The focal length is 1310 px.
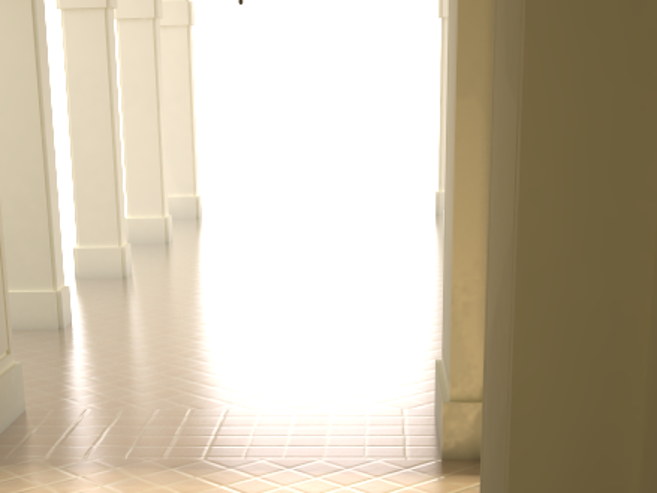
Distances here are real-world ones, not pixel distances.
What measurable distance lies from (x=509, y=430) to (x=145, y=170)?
17.9m

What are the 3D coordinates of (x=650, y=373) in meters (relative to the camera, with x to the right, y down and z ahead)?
(1.16, 0.46, 4.79)

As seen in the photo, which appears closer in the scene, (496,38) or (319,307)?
(496,38)

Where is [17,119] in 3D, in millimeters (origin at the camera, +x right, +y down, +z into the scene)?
(-3382, -1357, 14607)

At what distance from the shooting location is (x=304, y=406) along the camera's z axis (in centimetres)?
1111

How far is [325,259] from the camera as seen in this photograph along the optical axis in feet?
65.8

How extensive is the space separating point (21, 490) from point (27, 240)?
6285 mm

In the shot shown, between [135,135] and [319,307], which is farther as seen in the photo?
[135,135]

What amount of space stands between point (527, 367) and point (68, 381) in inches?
316

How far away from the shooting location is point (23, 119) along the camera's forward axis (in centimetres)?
1461

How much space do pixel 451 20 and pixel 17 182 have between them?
6384 mm

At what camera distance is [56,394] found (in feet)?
38.3

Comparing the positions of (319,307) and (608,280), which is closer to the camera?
(608,280)

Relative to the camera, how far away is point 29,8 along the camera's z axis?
569 inches

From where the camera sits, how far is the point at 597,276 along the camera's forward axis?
15.9 feet

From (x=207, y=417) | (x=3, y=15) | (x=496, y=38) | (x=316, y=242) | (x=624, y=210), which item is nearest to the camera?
(x=624, y=210)

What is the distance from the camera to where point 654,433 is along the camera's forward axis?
4.67m

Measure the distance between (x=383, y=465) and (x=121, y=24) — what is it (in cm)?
1417

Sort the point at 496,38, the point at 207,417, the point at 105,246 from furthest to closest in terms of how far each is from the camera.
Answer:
the point at 105,246
the point at 207,417
the point at 496,38

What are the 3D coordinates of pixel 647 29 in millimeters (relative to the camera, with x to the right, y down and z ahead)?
(1071, -709, 4723)

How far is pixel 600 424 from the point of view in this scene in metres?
4.90

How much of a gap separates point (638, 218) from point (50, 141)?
10896mm

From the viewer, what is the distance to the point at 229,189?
107ft
